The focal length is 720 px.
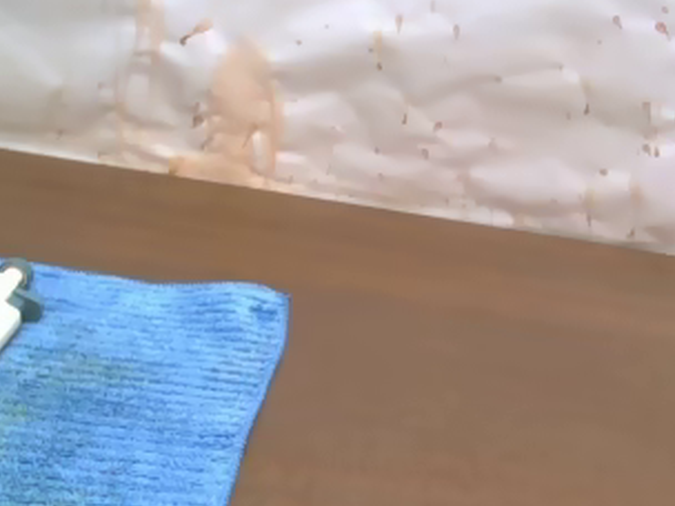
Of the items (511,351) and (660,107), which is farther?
(660,107)

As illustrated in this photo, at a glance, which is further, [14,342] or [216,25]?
[216,25]

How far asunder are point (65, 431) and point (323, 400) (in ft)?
0.410

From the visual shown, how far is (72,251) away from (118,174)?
0.445ft

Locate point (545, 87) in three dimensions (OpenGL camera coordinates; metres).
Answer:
(0.166, 0.132, -0.568)

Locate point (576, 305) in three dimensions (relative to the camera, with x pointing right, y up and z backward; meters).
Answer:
(0.175, -0.038, -0.511)

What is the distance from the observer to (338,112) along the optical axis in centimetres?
59.0

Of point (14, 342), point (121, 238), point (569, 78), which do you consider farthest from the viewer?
point (569, 78)

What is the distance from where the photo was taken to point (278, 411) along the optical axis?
370 mm

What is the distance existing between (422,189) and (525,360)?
21.4 centimetres

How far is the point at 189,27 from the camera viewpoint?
1.878 feet

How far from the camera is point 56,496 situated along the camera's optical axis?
30.3cm

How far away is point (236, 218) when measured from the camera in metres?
0.563

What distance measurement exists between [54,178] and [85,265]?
0.468 feet

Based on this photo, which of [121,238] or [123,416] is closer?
[123,416]

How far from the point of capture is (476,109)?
0.579m

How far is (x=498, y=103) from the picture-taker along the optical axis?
576mm

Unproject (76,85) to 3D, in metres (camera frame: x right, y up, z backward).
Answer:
(-0.205, 0.132, -0.599)

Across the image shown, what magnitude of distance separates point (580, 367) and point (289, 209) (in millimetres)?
264

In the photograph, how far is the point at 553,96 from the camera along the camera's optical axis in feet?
1.869

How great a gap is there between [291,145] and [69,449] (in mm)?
338

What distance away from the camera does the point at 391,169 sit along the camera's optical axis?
60.5 centimetres

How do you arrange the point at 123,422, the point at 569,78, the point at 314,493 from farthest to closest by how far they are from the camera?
the point at 569,78
the point at 123,422
the point at 314,493
